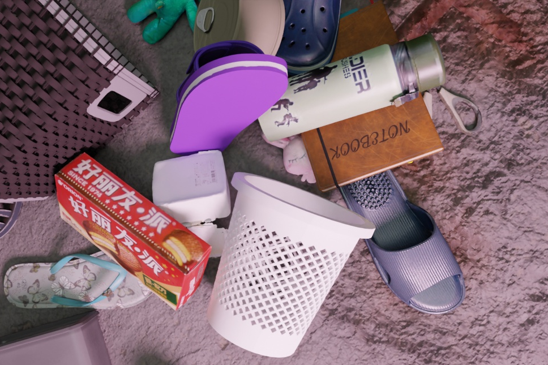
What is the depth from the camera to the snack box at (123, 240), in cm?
73.8
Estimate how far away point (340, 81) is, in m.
0.630
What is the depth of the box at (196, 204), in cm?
77.5
